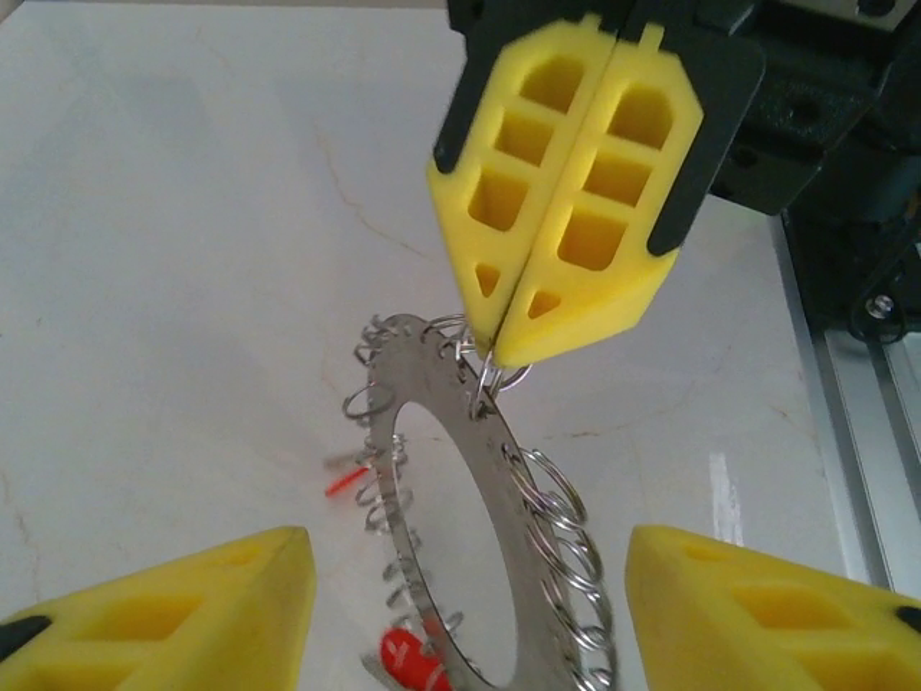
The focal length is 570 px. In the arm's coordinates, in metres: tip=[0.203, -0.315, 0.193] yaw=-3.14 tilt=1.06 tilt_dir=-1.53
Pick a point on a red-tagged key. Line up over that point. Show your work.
Red-tagged key: pixel (418, 670)
Where the gripper would land: (498, 667)
Gap right in the picture ≈ -0.034 m
Gap up in the picture ≈ -0.001 m
Picture right, in the arm's axes = (cos(yaw), sin(yaw)) = (cos(-3.14), sin(-3.14)) = (-1.000, -0.002)
Picture up, in the arm's axes = (-sin(yaw), cos(yaw)) = (0.002, -1.000)
Move = gap right · picture right + gap up · picture up = -0.034 · (-1.000, -0.002) + (-0.001) · (0.002, -1.000) = (0.034, 0.001) m
Goal = tip + move = (0.203, -0.315) + (0.034, 0.001) = (0.237, -0.314) m
Length of the move = √(0.034² + 0.001²) = 0.034 m
Lined up already (within 0.02 m)? 0.034 ≥ 0.02, so no
